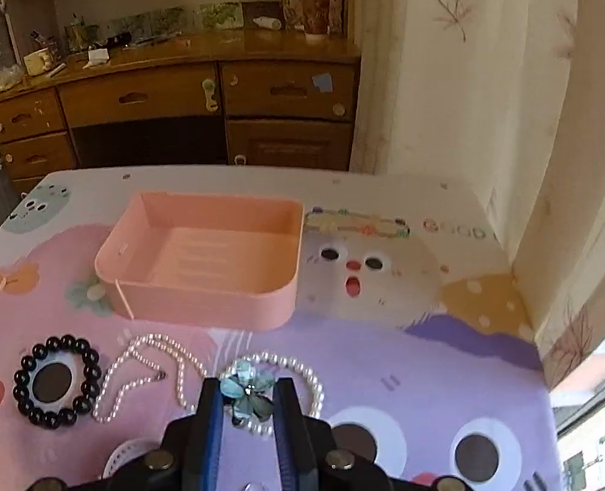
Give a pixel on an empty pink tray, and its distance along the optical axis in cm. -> (209, 292), 26.2 cm
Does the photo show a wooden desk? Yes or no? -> yes
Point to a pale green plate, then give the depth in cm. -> not in the image
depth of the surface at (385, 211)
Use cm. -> approximately 42.7 cm
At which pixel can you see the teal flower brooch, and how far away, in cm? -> (245, 394), 11.6 cm
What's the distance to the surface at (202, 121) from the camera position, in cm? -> approximately 92.2 cm
